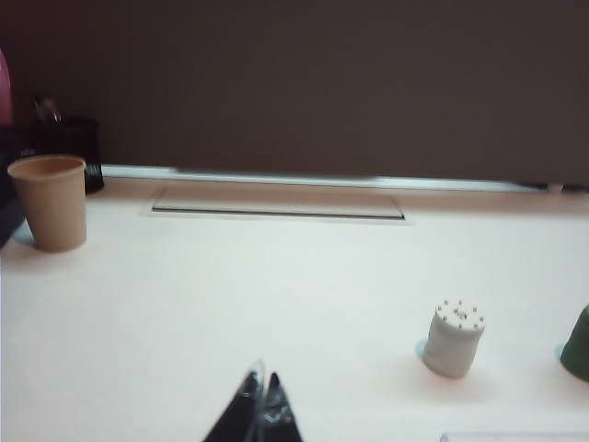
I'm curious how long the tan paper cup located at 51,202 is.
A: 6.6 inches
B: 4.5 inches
B
